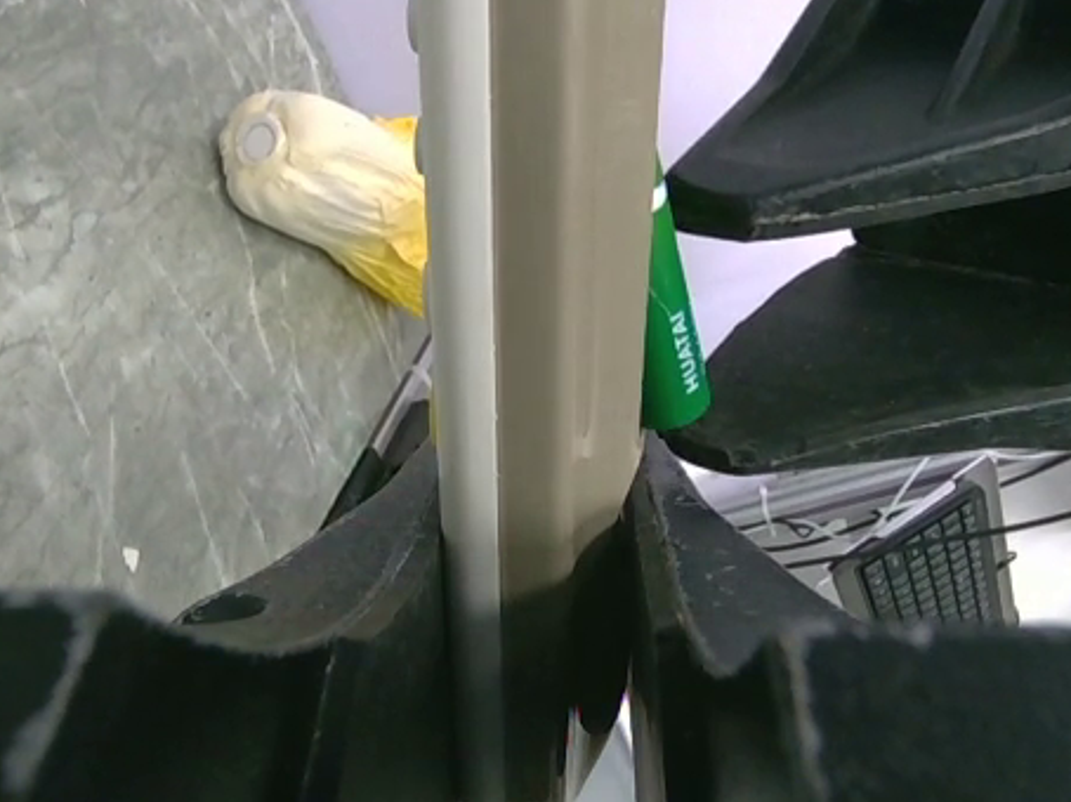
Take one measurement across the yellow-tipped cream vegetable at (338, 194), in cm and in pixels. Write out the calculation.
True size ≈ 8.1 cm
Edges: (310, 241), (383, 120)
Apparent size = √((383 − 310)² + (241 − 120)²) = 141 px
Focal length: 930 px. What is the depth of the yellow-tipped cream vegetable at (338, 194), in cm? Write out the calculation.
Depth = focal length × true size / apparent size = 930 × 8.1 / 141 = 53.4 cm
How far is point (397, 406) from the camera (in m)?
0.62
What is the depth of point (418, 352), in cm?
68.1
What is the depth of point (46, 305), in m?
0.35
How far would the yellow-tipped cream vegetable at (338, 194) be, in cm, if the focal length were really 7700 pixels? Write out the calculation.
Depth = focal length × true size / apparent size = 7700 × 8.1 / 141 = 442.3 cm
